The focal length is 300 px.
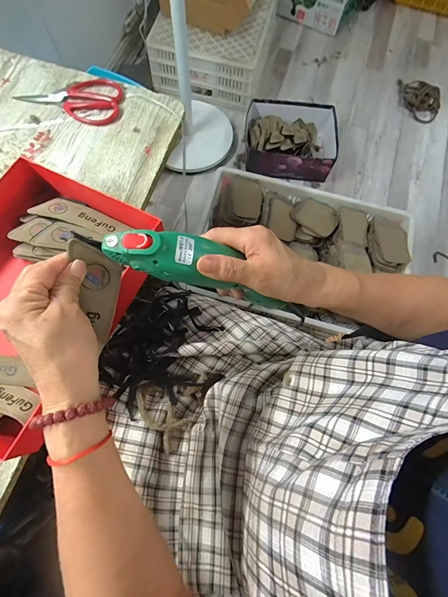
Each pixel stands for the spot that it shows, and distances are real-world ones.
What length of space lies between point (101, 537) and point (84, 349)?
0.131 metres

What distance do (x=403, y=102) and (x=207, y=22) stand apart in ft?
2.901

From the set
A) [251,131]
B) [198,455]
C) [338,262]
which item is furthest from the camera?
[251,131]

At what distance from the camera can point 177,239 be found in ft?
0.856

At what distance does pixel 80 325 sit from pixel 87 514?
0.132m

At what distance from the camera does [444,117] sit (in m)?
1.272

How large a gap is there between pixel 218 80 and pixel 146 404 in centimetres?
130.5

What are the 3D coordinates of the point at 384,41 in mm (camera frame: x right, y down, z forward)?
(779, -1248, 1458)

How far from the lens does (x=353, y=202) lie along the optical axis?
2.996ft

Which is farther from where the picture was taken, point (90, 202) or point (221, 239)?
point (90, 202)

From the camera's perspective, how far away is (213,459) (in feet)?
1.299

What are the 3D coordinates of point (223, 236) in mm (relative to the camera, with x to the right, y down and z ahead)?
(-1, -60, 290)

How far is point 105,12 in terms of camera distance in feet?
4.228

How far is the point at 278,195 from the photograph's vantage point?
0.927m

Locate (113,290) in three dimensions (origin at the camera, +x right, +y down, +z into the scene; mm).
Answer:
(-103, -7, 282)

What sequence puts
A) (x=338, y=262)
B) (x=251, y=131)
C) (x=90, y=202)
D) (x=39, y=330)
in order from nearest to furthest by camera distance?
(x=39, y=330), (x=90, y=202), (x=338, y=262), (x=251, y=131)

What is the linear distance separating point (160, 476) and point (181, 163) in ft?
3.500

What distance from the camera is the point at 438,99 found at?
129.4cm

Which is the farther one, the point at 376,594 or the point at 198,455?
the point at 198,455

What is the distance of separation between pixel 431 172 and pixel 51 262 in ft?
4.685

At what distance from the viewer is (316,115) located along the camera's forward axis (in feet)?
3.934

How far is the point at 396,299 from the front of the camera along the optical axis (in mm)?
314

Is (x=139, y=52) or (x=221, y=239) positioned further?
(x=139, y=52)
